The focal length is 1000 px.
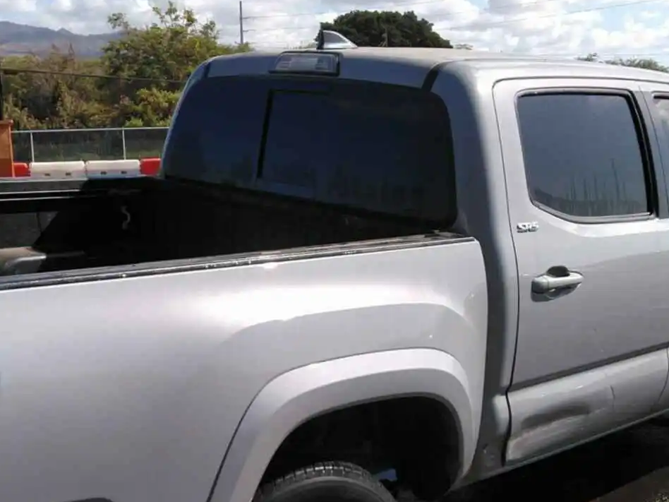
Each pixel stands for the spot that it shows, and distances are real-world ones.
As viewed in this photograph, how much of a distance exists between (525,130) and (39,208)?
215cm

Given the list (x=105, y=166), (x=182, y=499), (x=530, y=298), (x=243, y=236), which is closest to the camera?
(x=182, y=499)

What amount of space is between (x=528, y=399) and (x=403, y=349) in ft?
2.55

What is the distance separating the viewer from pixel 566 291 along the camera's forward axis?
354cm

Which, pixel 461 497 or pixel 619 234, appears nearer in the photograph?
pixel 619 234

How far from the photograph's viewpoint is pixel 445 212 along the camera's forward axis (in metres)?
3.37

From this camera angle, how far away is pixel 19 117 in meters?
45.8

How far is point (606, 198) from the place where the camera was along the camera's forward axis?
3.89 m

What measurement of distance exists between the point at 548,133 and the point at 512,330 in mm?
773

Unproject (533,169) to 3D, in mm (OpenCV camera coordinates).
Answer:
(685, -278, 3537)

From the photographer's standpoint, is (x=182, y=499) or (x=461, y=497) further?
(x=461, y=497)

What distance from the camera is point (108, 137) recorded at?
2833 cm

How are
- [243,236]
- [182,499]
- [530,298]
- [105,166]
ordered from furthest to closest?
[105,166]
[243,236]
[530,298]
[182,499]

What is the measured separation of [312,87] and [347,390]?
157 centimetres

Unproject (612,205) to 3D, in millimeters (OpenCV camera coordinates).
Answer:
(1055, -166, 3908)

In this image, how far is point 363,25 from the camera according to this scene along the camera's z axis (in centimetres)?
4152

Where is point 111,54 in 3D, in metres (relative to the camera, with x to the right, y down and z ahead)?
(-11.46, -10.06, 51.66)

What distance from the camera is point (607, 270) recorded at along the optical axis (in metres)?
3.74

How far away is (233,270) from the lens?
8.33 feet

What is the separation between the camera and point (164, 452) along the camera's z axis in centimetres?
235

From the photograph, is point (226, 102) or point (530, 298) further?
point (226, 102)

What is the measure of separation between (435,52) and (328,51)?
437 mm

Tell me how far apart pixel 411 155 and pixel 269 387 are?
1270 millimetres
